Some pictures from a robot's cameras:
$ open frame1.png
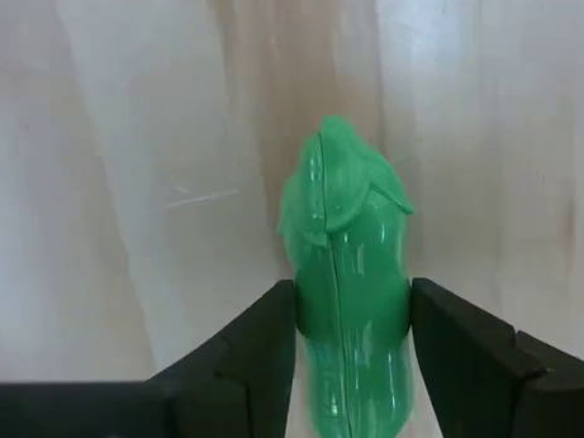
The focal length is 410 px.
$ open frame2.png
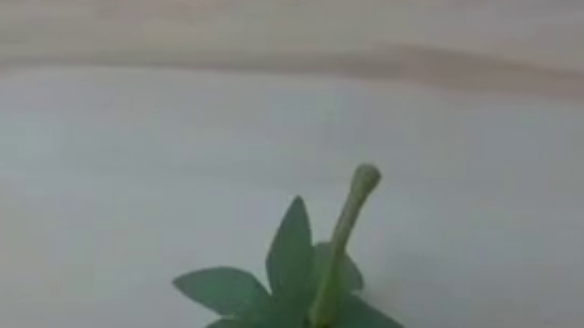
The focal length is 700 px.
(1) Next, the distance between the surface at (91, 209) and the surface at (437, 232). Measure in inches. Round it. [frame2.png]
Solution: 3 inches.
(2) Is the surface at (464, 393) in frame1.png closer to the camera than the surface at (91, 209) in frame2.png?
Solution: Yes.
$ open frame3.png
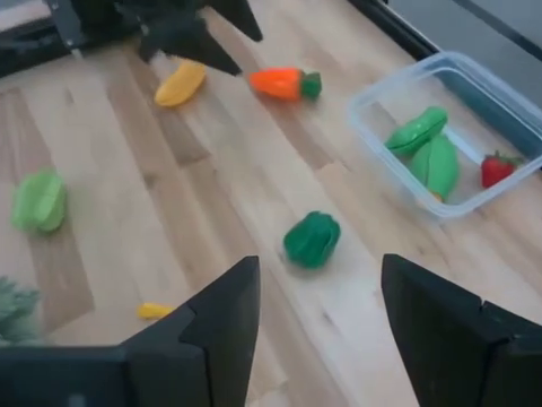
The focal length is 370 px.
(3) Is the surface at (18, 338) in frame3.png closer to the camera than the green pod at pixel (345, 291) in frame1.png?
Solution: No.
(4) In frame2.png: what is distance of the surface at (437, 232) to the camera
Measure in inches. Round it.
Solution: 5 inches.
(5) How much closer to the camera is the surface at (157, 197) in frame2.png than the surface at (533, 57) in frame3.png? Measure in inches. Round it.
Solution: 62 inches.
